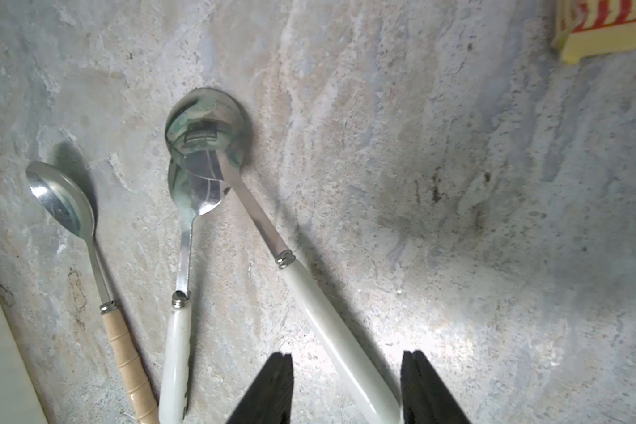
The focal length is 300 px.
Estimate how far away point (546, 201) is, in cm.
11.0
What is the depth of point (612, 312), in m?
0.107
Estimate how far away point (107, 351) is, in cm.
20.1
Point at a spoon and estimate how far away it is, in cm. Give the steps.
Pixel: (57, 191)
Endpoints: (45, 163), (157, 406)
Apparent size = √((157 - 45)² + (406 - 163)²) = 268 px
True size ≈ 15.2 cm
Distance from the camera = focal length × true size / apparent size = 300 × 15.2 / 268 = 17.0 cm
